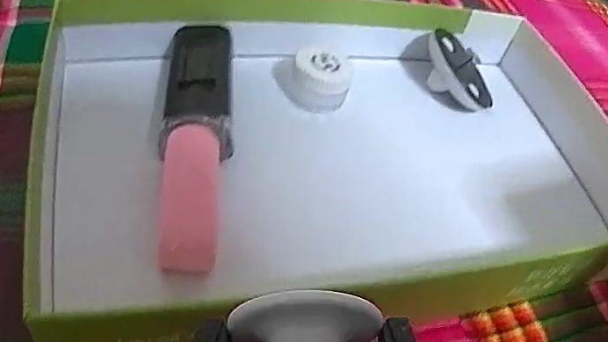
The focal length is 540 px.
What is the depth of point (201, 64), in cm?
20.5
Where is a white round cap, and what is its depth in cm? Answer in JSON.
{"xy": [321, 72], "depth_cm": 22.1}
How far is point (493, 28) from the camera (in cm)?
27.1
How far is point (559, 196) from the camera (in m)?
0.234
